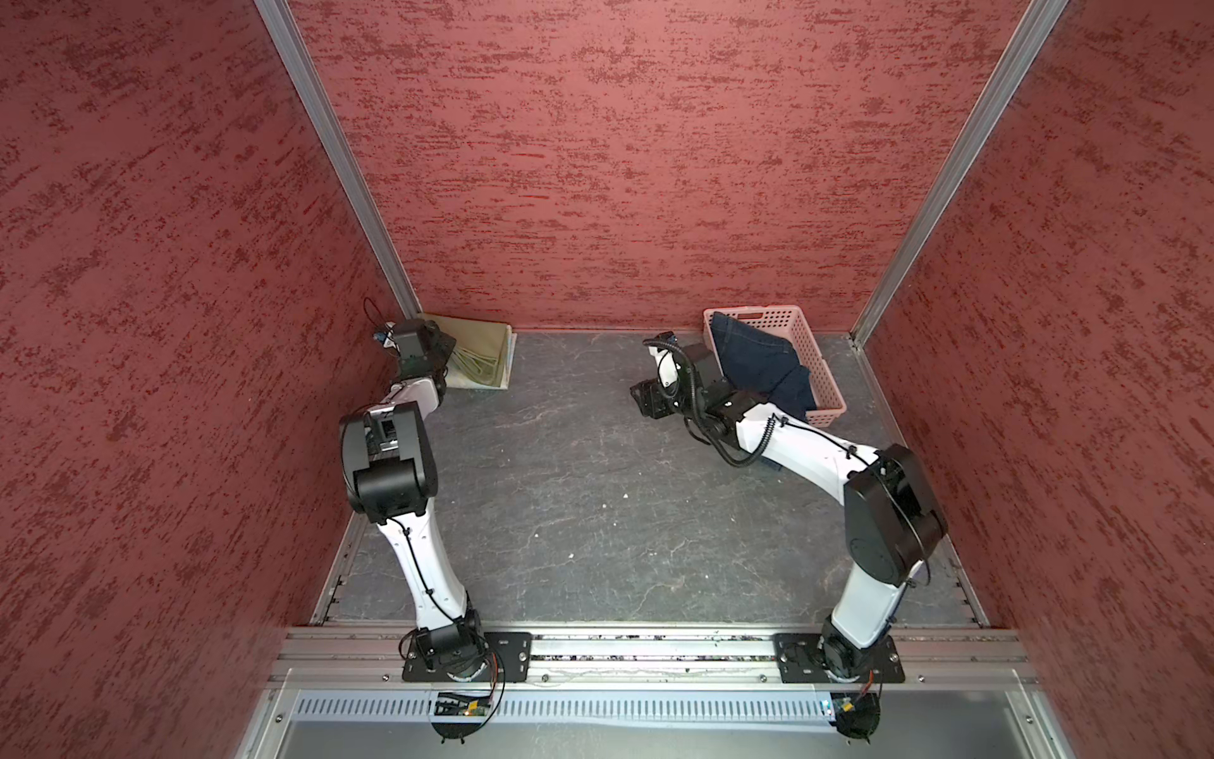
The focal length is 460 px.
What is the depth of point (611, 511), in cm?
92.0
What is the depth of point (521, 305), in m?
1.211
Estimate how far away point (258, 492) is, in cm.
70.9
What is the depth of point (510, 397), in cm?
110.5
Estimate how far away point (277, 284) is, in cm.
74.7
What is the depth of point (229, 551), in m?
0.656
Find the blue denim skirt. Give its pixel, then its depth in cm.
(746, 348), 117.4 cm
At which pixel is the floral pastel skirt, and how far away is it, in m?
(513, 337), 1.218 m
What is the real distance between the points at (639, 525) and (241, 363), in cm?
71.0
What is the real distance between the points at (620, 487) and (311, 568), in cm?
58.8
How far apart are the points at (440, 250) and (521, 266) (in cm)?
19.0
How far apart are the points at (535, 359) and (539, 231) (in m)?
0.325
